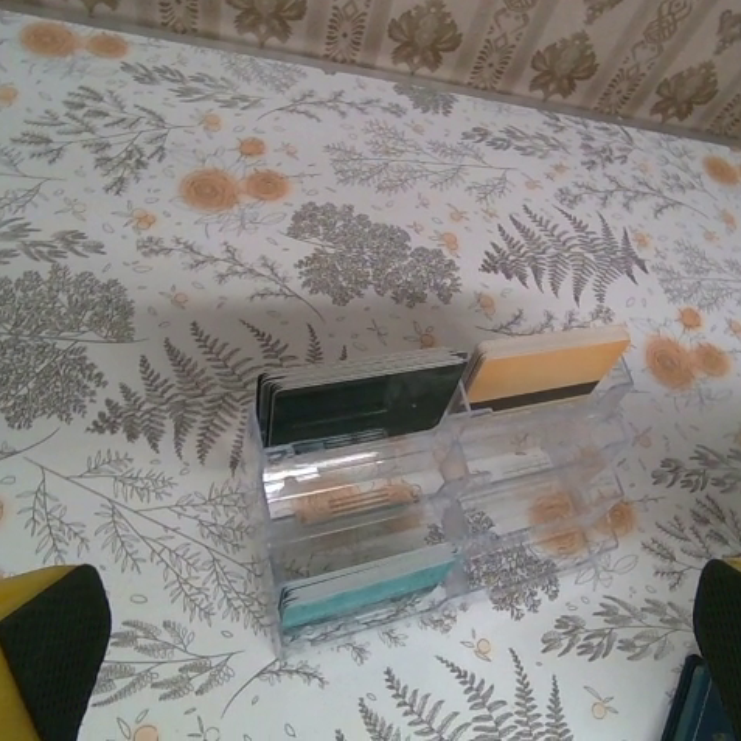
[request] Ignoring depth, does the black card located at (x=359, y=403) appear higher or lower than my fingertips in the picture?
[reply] Higher.
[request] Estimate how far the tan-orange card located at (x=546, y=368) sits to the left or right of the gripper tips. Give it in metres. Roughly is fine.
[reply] Right 0.07m.
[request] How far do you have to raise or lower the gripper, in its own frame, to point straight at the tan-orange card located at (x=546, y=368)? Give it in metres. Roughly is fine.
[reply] Down 0.06m.
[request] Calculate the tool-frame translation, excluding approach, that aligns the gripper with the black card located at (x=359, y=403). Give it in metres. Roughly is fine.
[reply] Left 0.01m; down 0.06m.
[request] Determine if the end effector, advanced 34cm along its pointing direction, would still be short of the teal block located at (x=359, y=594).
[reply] Nope.
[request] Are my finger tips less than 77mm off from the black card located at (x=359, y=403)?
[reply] Nope.
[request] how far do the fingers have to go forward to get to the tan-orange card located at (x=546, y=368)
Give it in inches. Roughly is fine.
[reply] 8in.
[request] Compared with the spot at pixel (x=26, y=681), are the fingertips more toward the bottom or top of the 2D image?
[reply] Top.
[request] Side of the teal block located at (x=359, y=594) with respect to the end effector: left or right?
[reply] Left.
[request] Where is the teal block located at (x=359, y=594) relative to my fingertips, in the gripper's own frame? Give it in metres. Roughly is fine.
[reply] Left 0.02m; down 0.15m; forward 0.14m.
